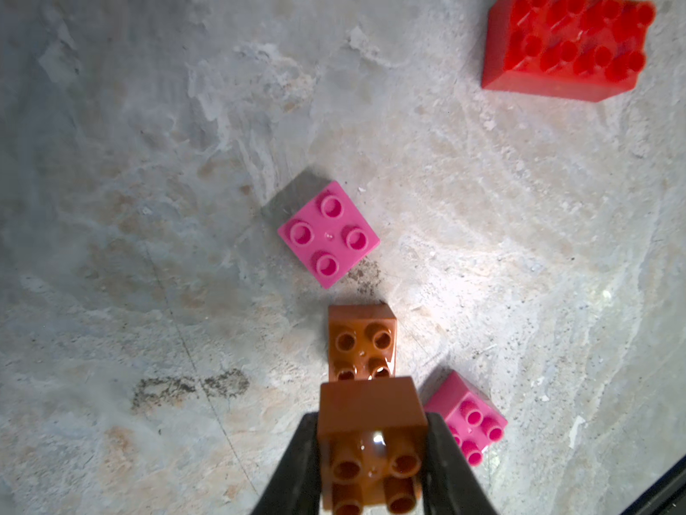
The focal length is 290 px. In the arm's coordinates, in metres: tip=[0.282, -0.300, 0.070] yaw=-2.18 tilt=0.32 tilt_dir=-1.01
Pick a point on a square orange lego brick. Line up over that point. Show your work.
Square orange lego brick: at (373, 441)
Spot straight below the gripper: (369, 425)
Error right in the picture ~ 0.000 m
Error up in the picture ~ 0.007 m, ignoring height (the point only appears below the landing spot because of the viewpoint)
Picture right, in the arm's axes = (cos(yaw), sin(yaw)) = (cos(-2.18), sin(-2.18)) = (-0.572, -0.820)
Picture up, in the arm's axes = (-sin(yaw), cos(yaw)) = (0.820, -0.572)
Move = error right * picture right + error up * picture up = 0.000 * (-0.572, -0.820) + 0.007 * (0.820, -0.572) = (0.006, -0.004) m
Target = tip + move = (0.282, -0.300) + (0.006, -0.004) = (0.288, -0.304) m
Length of the move = sqrt(0.006**2 + (-0.004)**2) = 0.007 m
Lined up before the move (within 0.02 m)? 0.007 < 0.02, so yes
